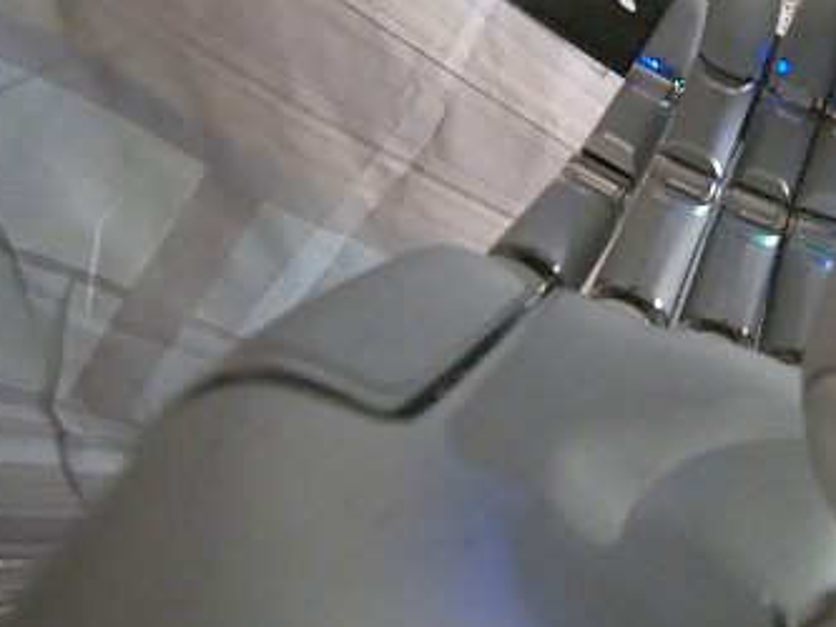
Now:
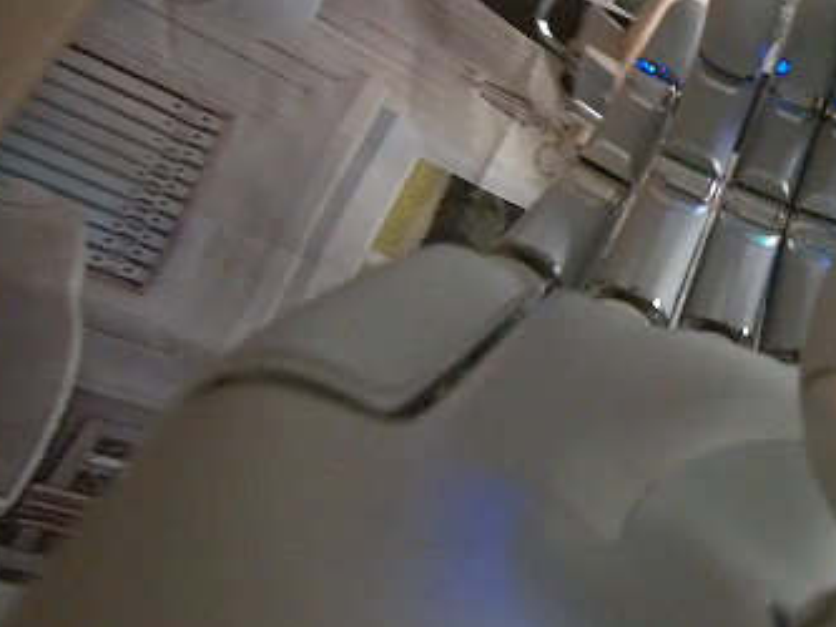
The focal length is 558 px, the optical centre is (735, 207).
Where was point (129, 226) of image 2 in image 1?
out of view
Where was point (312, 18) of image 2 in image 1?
out of view
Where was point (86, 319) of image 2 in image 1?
out of view
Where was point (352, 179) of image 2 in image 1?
out of view
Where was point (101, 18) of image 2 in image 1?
out of view
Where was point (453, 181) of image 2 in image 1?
out of view
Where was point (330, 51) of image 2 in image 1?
out of view
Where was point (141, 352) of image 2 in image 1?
out of view
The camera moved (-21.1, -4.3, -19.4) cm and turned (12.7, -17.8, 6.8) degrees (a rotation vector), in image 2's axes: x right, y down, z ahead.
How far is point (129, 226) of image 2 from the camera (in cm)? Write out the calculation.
In image 1: out of view, so can't triangulate
Depth by eye ≈ 41.9 cm
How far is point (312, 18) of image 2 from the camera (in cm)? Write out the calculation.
In image 1: out of view, so can't triangulate
Depth by eye ≈ 44.9 cm
